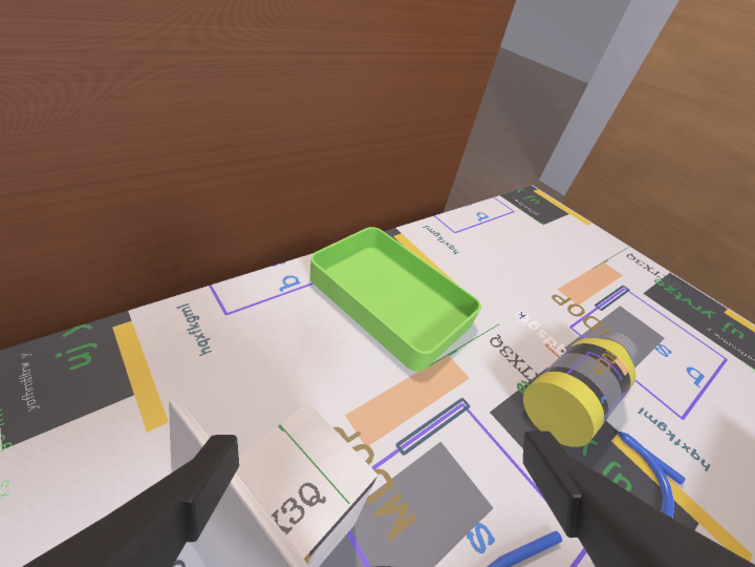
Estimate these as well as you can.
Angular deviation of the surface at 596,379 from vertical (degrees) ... 84°
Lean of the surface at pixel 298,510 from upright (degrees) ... 90°
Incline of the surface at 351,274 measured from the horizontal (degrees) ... 0°
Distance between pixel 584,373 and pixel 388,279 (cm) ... 17.4 centimetres
